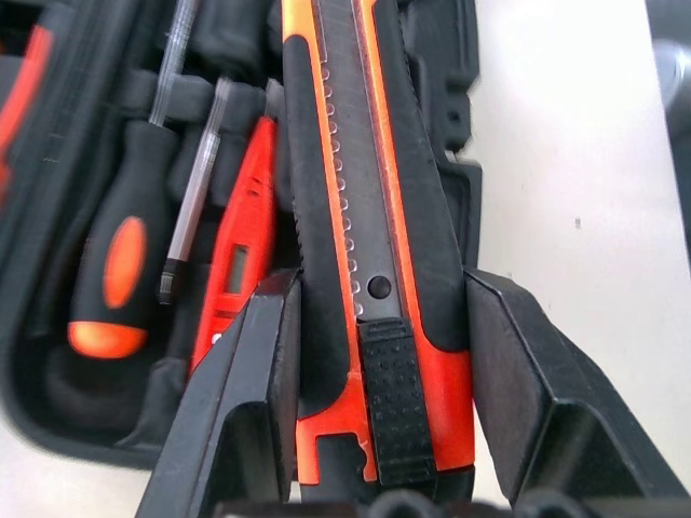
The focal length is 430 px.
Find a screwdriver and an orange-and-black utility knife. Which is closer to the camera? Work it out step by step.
Screwdriver: at (241, 263), depth: about 14.3 cm
Orange-and-black utility knife: at (384, 420), depth: about 8.7 cm
Comparison: 8.7 < 14.3
Answer: orange-and-black utility knife
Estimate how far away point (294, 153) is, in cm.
11.3
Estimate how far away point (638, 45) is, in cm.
21.0
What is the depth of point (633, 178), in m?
0.18
